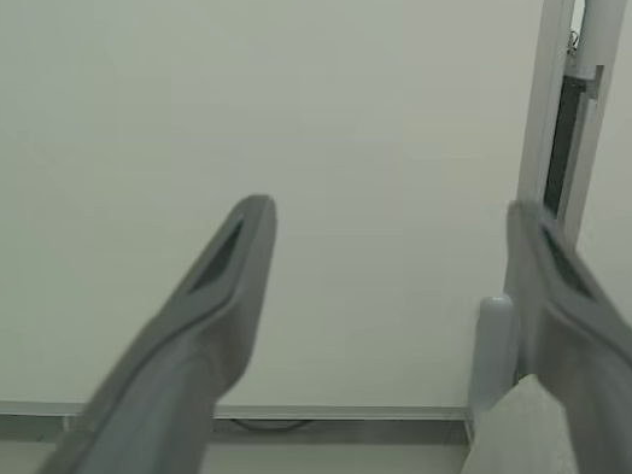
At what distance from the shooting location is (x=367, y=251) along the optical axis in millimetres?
633

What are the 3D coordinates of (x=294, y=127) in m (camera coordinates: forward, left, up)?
(0.578, 0.020, 0.108)

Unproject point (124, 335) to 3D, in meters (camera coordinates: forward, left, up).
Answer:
(0.701, 0.209, -0.108)

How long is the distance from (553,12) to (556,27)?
14 millimetres

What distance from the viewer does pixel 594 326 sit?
0.07m

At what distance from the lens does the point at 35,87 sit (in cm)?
58.1

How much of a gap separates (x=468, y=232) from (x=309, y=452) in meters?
0.36

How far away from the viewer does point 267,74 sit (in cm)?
55.7

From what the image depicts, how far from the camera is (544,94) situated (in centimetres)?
54.3

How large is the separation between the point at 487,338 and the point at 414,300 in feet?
0.33

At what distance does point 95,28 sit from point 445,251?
403 mm

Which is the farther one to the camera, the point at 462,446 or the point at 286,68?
the point at 462,446

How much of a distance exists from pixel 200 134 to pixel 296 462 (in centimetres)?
42.4

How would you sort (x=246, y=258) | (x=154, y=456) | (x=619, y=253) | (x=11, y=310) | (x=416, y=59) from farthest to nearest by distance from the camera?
(x=11, y=310)
(x=619, y=253)
(x=416, y=59)
(x=246, y=258)
(x=154, y=456)

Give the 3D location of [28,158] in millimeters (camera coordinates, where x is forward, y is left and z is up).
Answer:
(614, 279, 78)

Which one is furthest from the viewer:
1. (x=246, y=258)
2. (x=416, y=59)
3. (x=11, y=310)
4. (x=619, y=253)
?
(x=11, y=310)

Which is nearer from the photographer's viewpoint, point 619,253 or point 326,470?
point 619,253

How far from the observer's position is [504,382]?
69.3cm

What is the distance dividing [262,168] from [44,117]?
21.1 cm

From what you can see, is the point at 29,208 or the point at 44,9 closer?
the point at 44,9

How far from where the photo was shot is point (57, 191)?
2.057ft

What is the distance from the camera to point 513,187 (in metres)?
0.59

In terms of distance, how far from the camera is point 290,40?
1.774 ft
